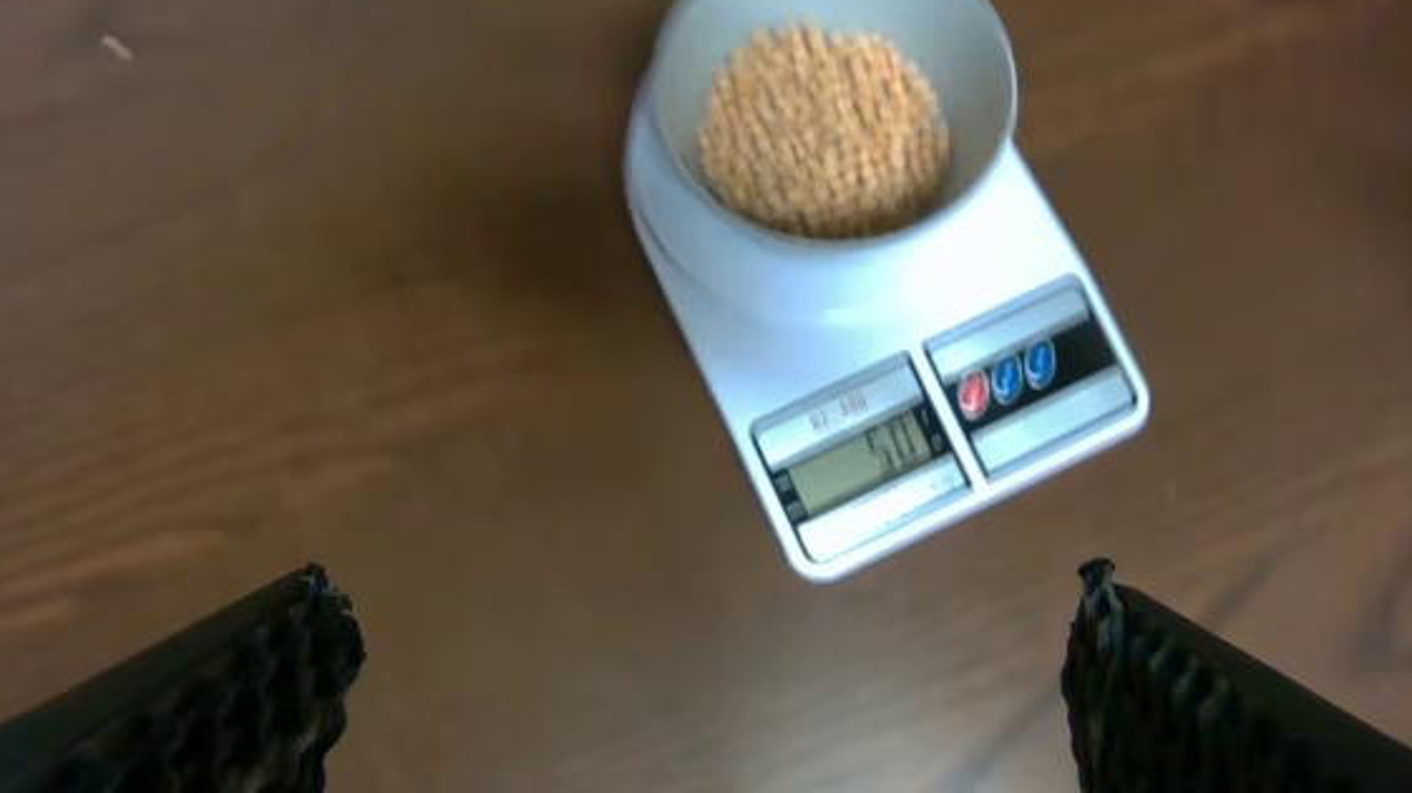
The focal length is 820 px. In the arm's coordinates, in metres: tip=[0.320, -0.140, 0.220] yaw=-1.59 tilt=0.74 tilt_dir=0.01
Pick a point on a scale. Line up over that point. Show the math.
Scale: at (917, 361)
Going straight down, the gripper lands at: (727, 597)
Offset right in the image: about 0.071 m
Offset up in the image: about 0.087 m
Image right, in the arm's axes = (cos(yaw), sin(yaw)) = (cos(-1.59), sin(-1.59)) = (-0.019, -1.000)
Image up, in the arm's axes = (-sin(yaw), cos(yaw)) = (1.000, -0.019)
Move = offset right * image right + offset up * image up = 0.071 * (-0.019, -1.000) + 0.087 * (1.000, -0.019) = (0.086, -0.073) m
New position = tip + move = (0.320, -0.140) + (0.086, -0.073) = (0.406, -0.213) m
Distance to move = sqrt(0.086^2 + (-0.073)^2) = 0.113 m
Lined up before moving (within 0.02 m)? 0.113 >= 0.02, so no
